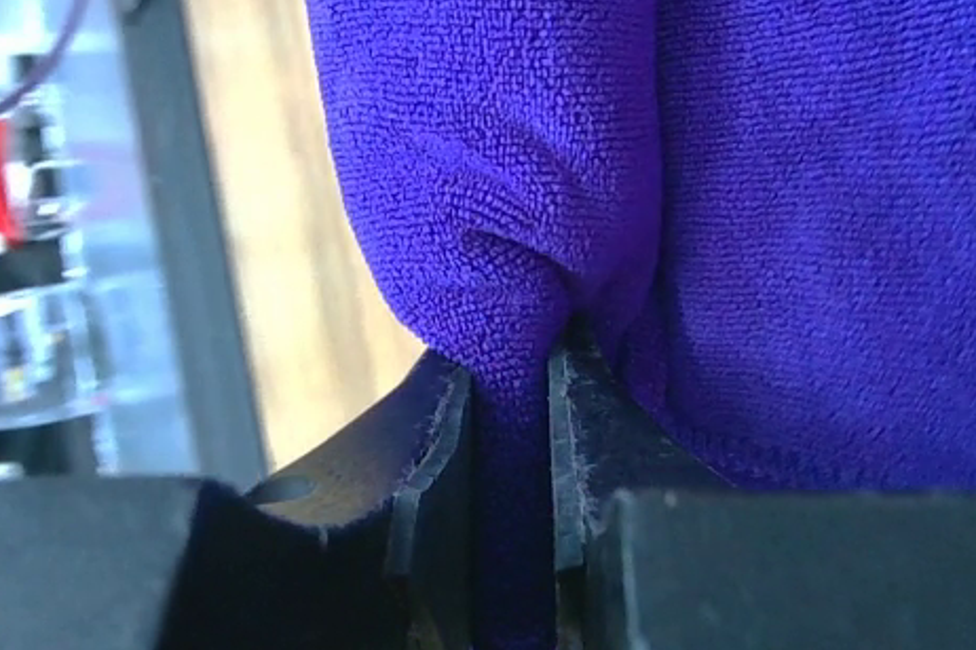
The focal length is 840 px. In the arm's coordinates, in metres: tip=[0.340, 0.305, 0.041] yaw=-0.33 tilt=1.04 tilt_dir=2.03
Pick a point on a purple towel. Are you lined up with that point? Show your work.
Purple towel: at (780, 45)
Going straight down, the gripper lands at: (587, 314)
Gap right in the image ~ 0.044 m
Gap up in the image ~ 0.050 m
Image right, in the arm's axes = (cos(yaw), sin(yaw)) = (cos(-0.33), sin(-0.33)) = (0.946, -0.324)
Image up, in the arm's axes = (-sin(yaw), cos(yaw)) = (0.324, 0.946)
Move = gap right * image right + gap up * image up = 0.044 * (0.946, -0.324) + 0.050 * (0.324, 0.946) = (0.058, 0.033) m
New position = tip + move = (0.340, 0.305) + (0.058, 0.033) = (0.398, 0.338) m
Distance to move = sqrt(0.058**2 + 0.033**2) = 0.067 m
Lined up (within 0.02 m)? 0.067 >= 0.02, so no
